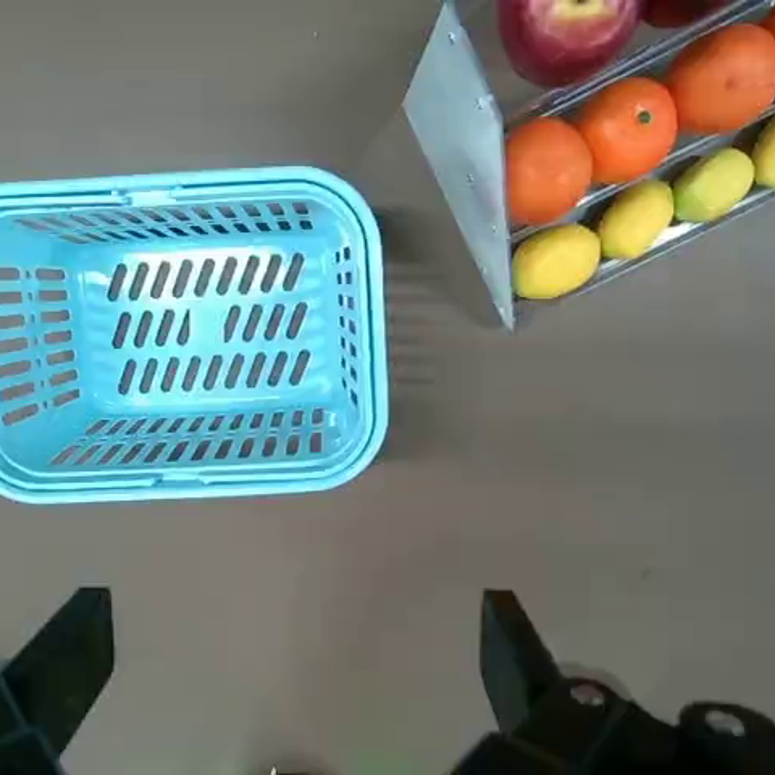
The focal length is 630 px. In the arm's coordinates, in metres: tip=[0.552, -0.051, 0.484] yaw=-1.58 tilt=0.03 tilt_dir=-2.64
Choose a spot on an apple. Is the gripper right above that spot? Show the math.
Apple: pixel (559, 41)
Where the gripper would land: (326, 374)
Error right in the image ≈ 0.135 m
Error up in the image ≈ 0.216 m
Image right, in the arm's axes = (cos(yaw), sin(yaw)) = (cos(-1.58), sin(-1.58)) = (-0.009, -1.000)
Image up, in the arm's axes = (-sin(yaw), cos(yaw)) = (1.000, -0.009)
Move = error right × image right + error up × image up = 0.135 × (-0.009, -1.000) + 0.216 × (1.000, -0.009) = (0.215, -0.137) m
New position = tip + move = (0.552, -0.051) + (0.215, -0.137) = (0.767, -0.188) m
Distance to move = √(0.215² + (-0.137)²) = 0.255 m
Lined up (within 0.02 m)? 0.255 ≥ 0.02, so no
